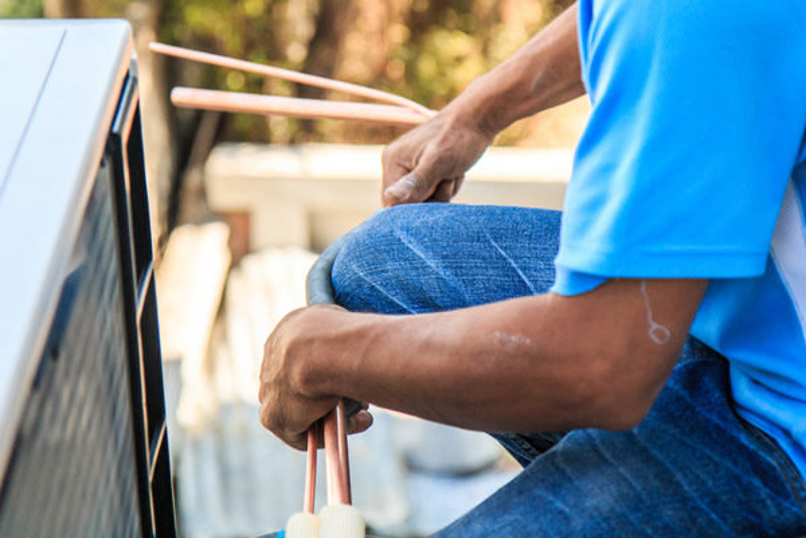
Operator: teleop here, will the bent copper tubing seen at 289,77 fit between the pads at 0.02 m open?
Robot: yes
